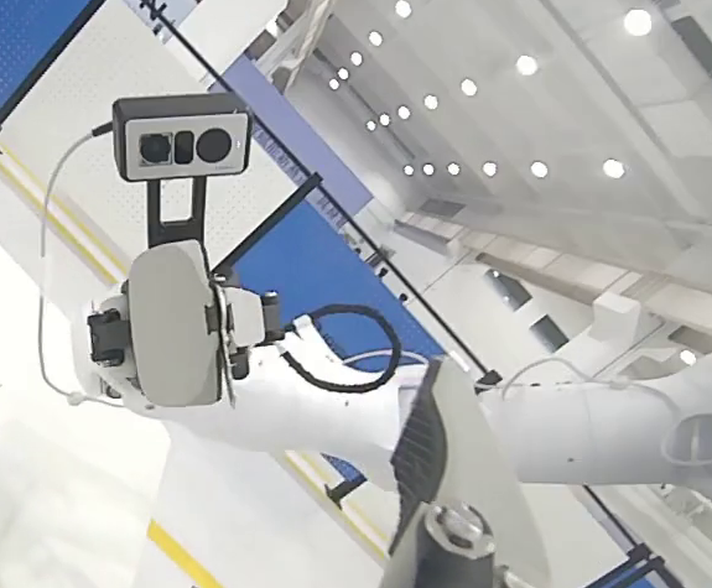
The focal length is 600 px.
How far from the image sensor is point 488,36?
5998mm

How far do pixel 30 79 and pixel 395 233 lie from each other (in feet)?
14.483

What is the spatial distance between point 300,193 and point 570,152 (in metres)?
4.091

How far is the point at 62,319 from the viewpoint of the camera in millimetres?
699

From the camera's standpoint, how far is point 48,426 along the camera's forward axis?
51.0 cm

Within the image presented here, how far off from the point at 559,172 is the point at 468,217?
941 millimetres

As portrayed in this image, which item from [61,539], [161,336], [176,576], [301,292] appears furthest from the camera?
[301,292]

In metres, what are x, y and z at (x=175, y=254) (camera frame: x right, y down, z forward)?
(-0.060, -0.014, 0.197)

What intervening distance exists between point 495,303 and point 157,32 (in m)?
4.526

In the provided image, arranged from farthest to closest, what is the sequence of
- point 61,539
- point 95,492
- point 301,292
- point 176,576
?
point 301,292
point 176,576
point 95,492
point 61,539

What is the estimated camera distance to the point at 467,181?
289.34 inches

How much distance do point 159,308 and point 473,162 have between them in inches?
289.26

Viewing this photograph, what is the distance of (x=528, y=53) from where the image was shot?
583.3 centimetres

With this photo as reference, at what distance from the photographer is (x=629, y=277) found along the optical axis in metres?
6.412

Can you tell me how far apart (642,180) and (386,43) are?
9.084 ft

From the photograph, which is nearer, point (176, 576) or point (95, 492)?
point (95, 492)

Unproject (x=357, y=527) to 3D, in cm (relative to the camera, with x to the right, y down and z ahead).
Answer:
(3.1, 156.8, 405.4)

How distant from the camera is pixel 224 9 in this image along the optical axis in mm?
5284

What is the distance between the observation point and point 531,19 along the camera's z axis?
5.474 m

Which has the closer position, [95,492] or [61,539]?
[61,539]

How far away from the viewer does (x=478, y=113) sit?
710.9cm

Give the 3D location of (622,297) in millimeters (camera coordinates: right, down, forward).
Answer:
(2340, 56, 6292)
